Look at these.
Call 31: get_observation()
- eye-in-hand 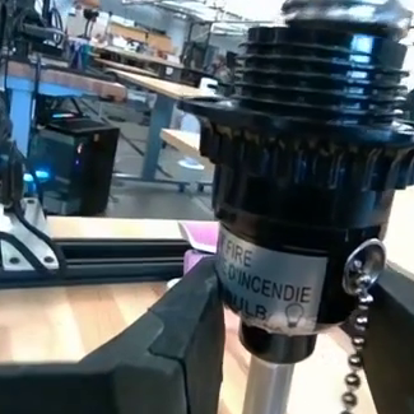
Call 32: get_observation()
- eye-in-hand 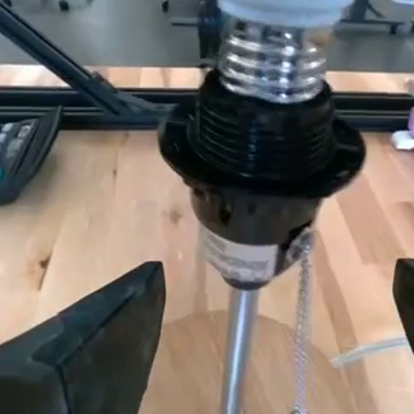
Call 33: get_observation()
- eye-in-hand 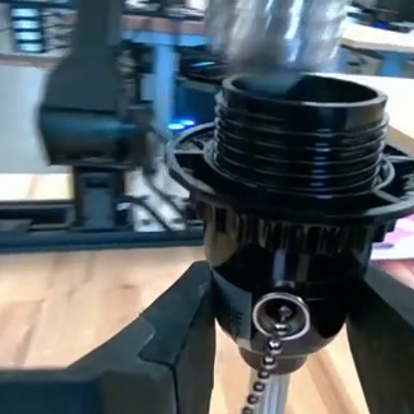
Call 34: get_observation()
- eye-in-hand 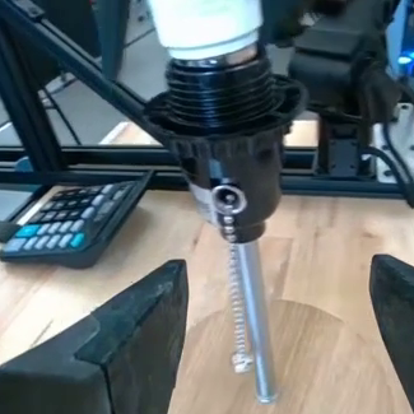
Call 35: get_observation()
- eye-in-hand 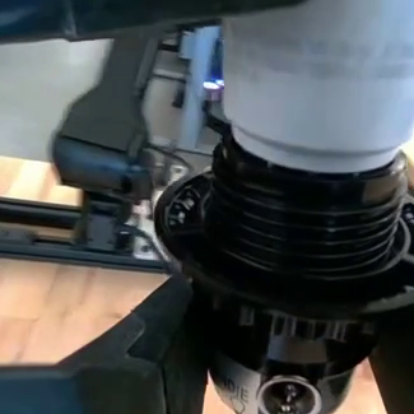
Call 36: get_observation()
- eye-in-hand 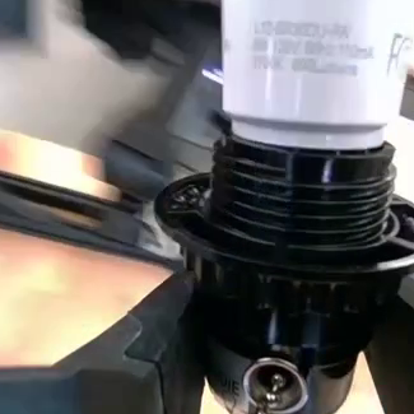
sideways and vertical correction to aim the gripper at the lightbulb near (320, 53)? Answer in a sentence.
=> Move the gripper 0.2cm right and 5.5cm up.
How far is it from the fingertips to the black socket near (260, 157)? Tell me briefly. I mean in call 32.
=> Looks like 3.2cm.
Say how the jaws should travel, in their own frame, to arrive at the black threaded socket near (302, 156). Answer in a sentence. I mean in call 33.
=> 0.0cm right, 3.8cm up and 2.3cm back to get there.
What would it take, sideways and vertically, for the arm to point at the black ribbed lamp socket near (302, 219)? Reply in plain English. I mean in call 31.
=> 0.1cm right and 2.5cm up to line up with the black ribbed lamp socket near (302, 219).
